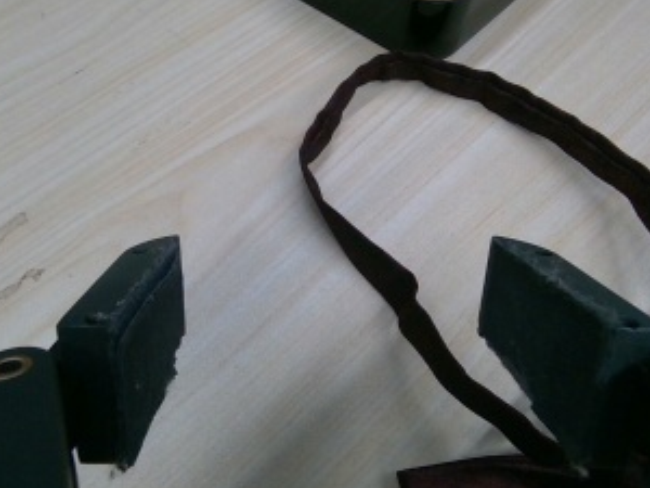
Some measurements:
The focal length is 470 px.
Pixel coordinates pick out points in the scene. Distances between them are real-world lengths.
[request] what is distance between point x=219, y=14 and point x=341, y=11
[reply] 60 millimeters.
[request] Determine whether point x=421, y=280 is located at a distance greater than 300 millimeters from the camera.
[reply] No.
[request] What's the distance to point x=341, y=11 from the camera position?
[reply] 218 millimeters.
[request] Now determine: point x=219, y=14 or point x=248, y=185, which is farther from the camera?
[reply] Point x=219, y=14.
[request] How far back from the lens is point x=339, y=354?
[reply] 149 millimeters.
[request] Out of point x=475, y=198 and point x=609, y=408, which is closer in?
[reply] Point x=609, y=408.
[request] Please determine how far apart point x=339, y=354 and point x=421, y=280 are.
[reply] 38 millimeters.
